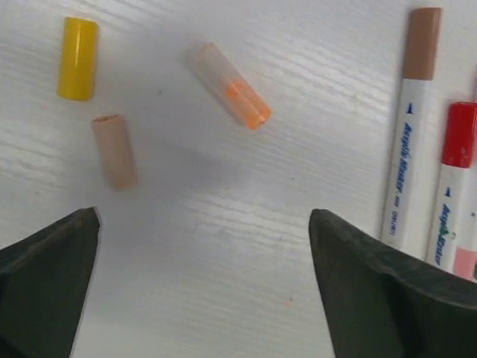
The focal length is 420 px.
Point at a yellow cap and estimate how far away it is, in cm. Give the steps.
Position in the image: (81, 33)
Edges: (74, 100), (82, 21)
Apparent size = sqrt((82 - 74)^2 + (100 - 21)^2) = 79 px
Physical size: about 3.0 cm
Distance = focal length * physical size / apparent size = 420 * 3.0 / 79 = 15.9 cm
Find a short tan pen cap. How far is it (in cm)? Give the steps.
Position in the image: (108, 129)
Edges: (106, 116), (125, 188)
Apparent size = sqrt((125 - 106)^2 + (188 - 116)^2) = 74 px
Physical size: about 3.1 cm
Distance = focal length * physical size / apparent size = 420 * 3.1 / 74 = 17.6 cm
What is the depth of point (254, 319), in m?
0.21
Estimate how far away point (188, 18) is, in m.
0.17
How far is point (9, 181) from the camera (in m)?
0.17
